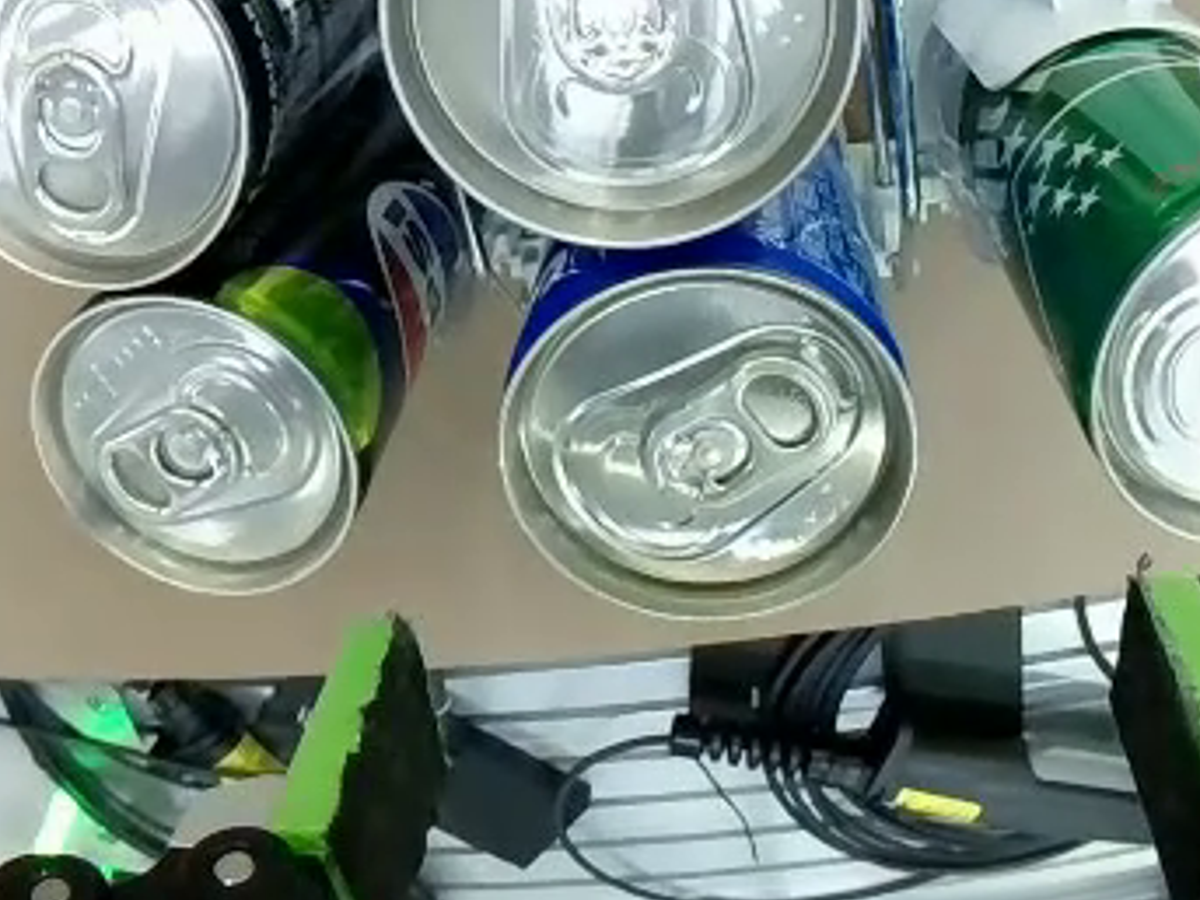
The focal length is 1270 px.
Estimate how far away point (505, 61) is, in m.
0.13
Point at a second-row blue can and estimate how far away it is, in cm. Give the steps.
Location: (704, 418)
Edges: (502, 464), (896, 352)
Apparent span = sqrt((896 - 502)^2 + (464 - 352)^2) = 410 px
True span: about 5.0 cm
Distance from the camera = focal length * true span / apparent span = 1270 * 5.0 / 410 = 15.5 cm
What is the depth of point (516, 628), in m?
0.35
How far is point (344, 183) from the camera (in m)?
0.21
